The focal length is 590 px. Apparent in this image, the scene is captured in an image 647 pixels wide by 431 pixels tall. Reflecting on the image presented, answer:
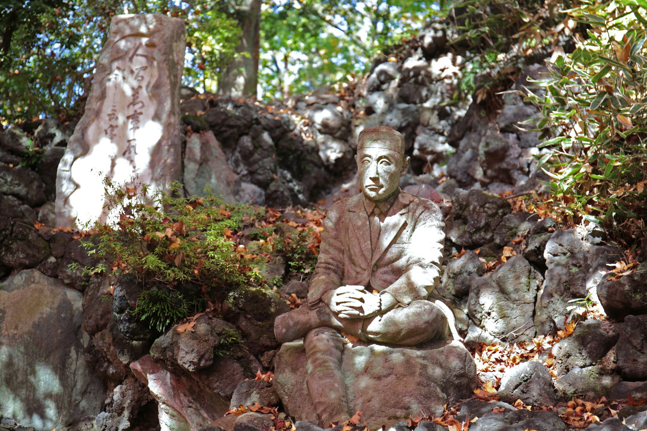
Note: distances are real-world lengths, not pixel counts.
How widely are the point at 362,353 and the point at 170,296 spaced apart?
2023mm

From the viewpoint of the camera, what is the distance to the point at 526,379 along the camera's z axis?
4.66 metres

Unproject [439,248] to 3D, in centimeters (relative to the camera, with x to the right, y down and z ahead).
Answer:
(96, 27, 484)

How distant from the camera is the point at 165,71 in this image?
8086 millimetres

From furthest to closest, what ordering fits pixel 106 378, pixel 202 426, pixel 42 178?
pixel 42 178 → pixel 106 378 → pixel 202 426

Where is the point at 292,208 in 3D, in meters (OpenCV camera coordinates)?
(-0.48, -0.10, 9.06)

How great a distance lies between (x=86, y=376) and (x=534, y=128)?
6087 millimetres

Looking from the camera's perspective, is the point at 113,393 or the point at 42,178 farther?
the point at 42,178

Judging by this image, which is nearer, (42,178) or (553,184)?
(553,184)

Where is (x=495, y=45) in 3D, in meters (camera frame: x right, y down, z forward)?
(2.88, -2.84, 9.80)

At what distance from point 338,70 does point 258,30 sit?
445 cm

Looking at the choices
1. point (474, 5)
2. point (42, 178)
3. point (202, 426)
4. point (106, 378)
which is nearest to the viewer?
point (202, 426)

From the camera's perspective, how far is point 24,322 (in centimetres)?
640

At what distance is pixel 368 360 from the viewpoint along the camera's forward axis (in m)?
4.45

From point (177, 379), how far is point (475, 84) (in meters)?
6.99

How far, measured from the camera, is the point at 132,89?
809cm

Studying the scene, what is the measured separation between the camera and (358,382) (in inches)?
171

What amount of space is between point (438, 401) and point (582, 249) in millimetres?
2546

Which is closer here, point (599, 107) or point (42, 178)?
point (599, 107)

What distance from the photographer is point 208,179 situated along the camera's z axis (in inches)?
362

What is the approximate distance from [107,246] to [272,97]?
9.60 metres

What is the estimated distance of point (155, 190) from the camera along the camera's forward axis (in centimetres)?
758

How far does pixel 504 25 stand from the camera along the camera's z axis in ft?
31.4
